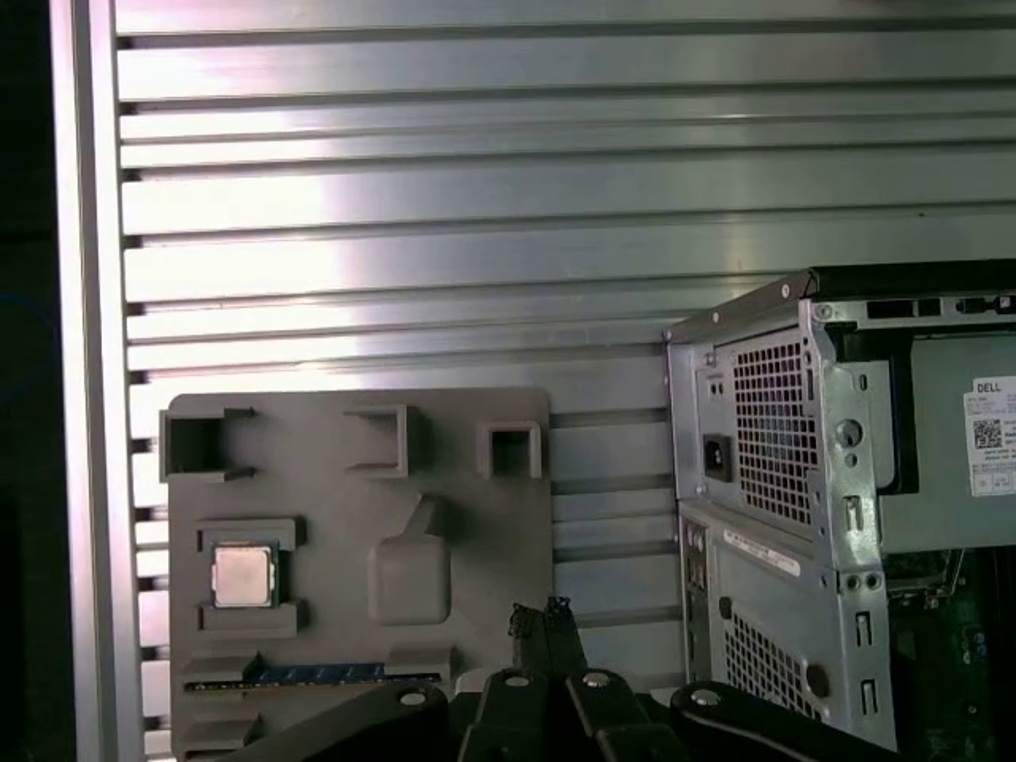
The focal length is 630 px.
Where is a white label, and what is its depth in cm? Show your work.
Position in the image: (989, 405)
Endpoints: (989, 378), (989, 496)
Span in pixels = 496 - 378 = 118 px
Physical span: about 4.3 cm
Depth = focal length * physical span / span in pixels = 630 * 4.3 / 118 = 23.0 cm
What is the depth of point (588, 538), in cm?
37.4
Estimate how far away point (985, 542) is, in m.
0.22
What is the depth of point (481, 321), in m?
0.38
